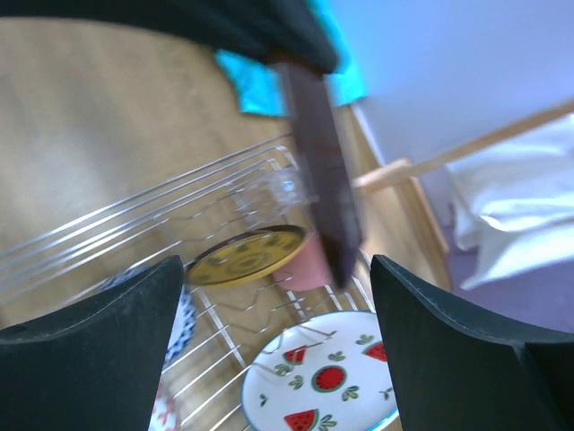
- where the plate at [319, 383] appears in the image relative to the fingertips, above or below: below
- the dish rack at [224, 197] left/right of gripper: left
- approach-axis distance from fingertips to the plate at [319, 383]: 2.8 centimeters
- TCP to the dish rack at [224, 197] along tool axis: 26.9 centimeters
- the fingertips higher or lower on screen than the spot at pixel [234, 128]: lower
